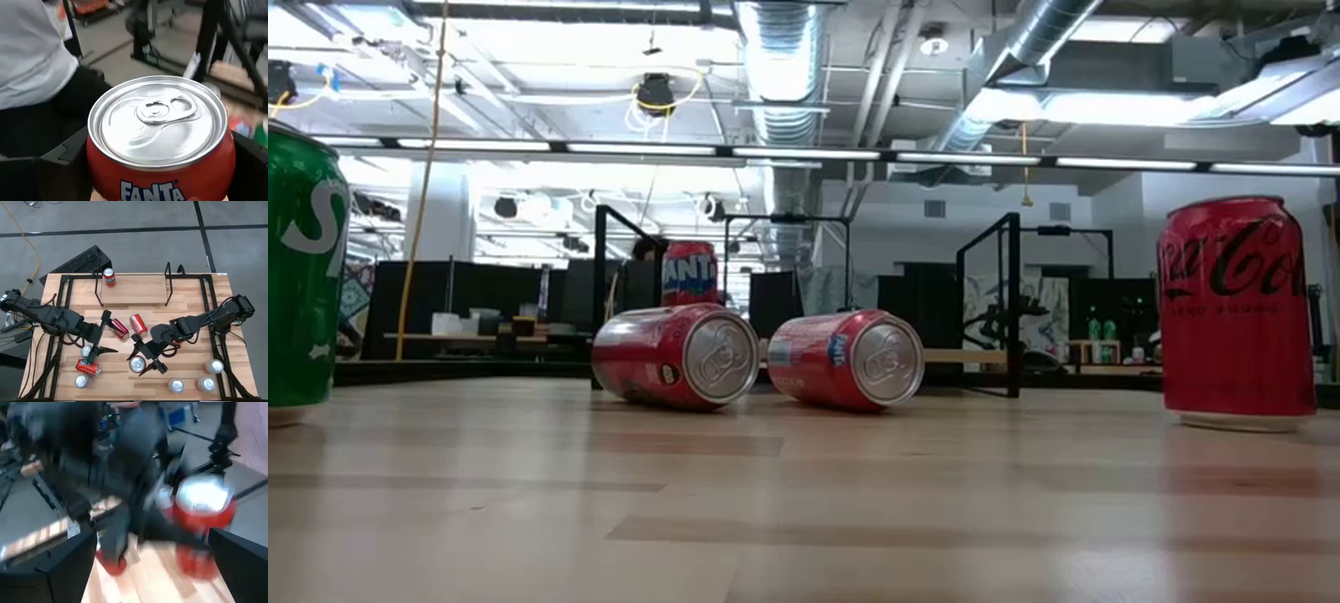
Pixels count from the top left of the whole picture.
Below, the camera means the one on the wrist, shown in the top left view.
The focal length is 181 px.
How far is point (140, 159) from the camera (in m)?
0.061
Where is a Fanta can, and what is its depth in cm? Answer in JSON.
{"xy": [159, 134], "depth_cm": 6.9}
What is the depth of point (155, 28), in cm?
301.6
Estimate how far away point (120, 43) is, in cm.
269.0
